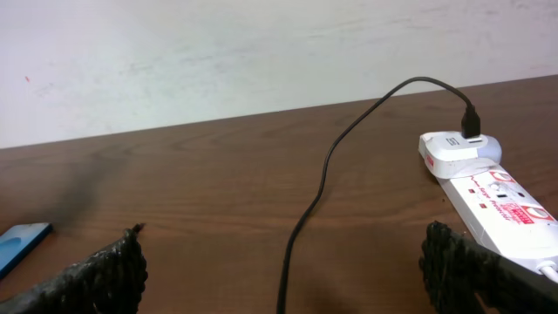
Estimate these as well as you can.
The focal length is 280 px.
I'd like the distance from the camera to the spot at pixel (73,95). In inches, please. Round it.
The camera is 26 in from the spot at pixel (73,95).
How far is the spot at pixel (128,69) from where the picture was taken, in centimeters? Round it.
Maybe 62 cm.
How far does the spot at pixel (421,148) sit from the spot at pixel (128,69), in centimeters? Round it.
60 cm or so.
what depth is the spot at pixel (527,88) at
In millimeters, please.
About 492 mm from the camera.
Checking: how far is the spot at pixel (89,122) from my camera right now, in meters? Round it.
Around 0.70 m.
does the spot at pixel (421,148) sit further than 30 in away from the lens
No
